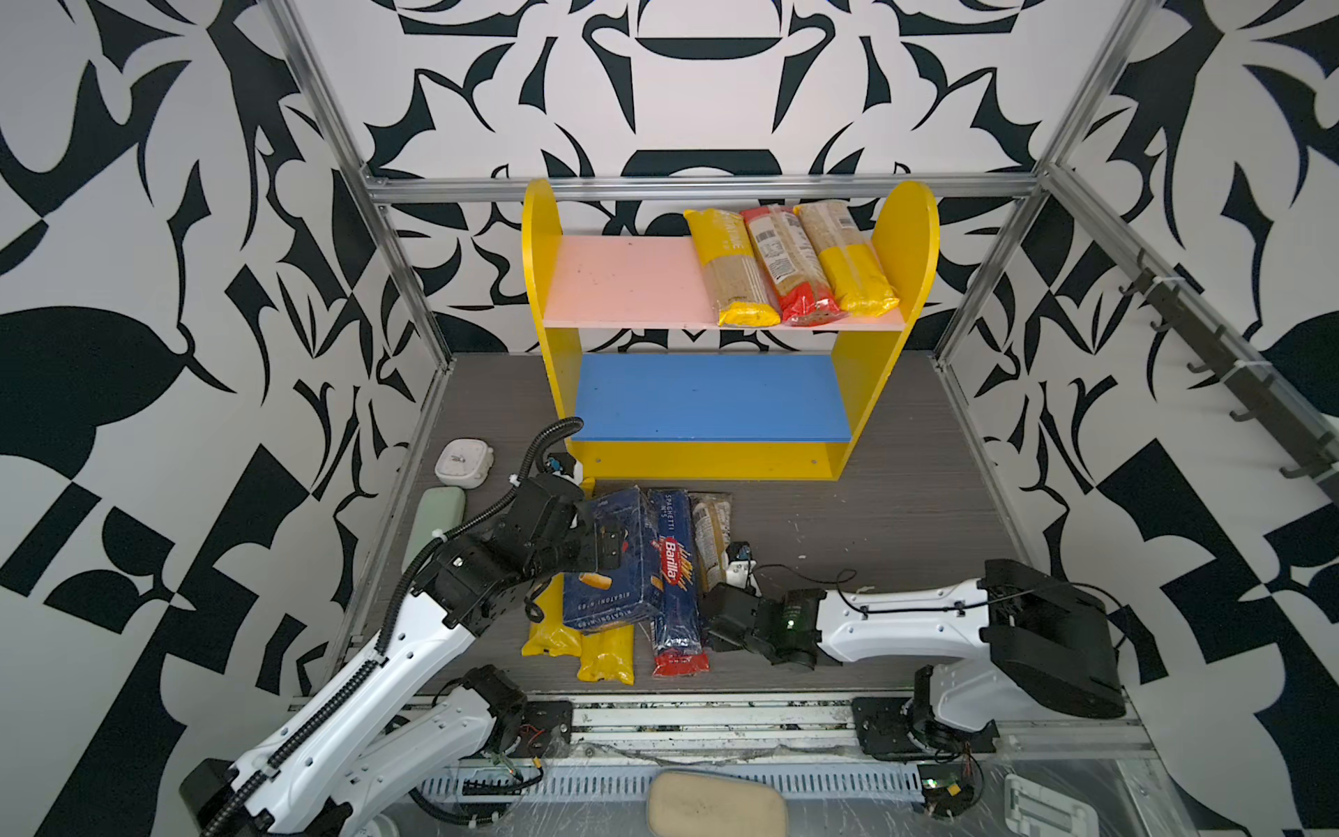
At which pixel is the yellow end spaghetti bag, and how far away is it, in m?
(860, 280), 0.719 m
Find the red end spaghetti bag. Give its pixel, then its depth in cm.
(793, 266), 72.9 cm
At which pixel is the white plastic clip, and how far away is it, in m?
(1031, 809), 0.677 m
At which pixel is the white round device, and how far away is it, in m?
(462, 462), 1.001 m
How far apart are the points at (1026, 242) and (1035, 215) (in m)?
0.052
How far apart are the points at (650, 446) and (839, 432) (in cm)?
36.4
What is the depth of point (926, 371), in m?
1.225
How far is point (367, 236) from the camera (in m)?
1.000
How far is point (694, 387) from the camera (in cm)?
97.8
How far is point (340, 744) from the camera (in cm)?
40.9
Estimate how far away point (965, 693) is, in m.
0.577
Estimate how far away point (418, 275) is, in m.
1.110
